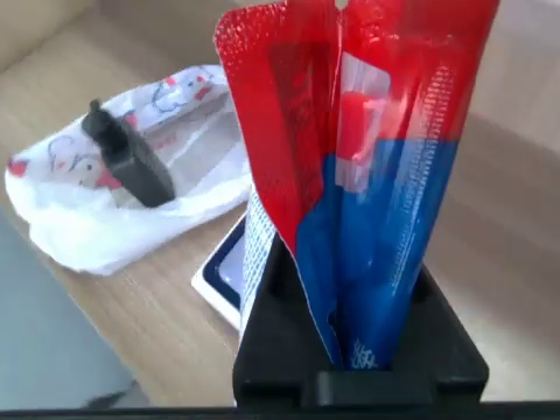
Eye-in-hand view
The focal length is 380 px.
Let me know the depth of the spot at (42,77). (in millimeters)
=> Approximately 648 millimeters
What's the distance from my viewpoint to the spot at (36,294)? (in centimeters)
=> Approximately 133.0 centimeters
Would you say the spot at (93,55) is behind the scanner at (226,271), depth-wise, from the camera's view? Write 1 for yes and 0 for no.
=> 1
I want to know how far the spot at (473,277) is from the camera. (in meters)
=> Approximately 0.372 meters
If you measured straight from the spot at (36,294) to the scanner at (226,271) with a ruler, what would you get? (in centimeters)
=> Approximately 126.3 centimeters
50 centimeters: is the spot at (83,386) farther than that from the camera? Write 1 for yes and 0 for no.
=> 1
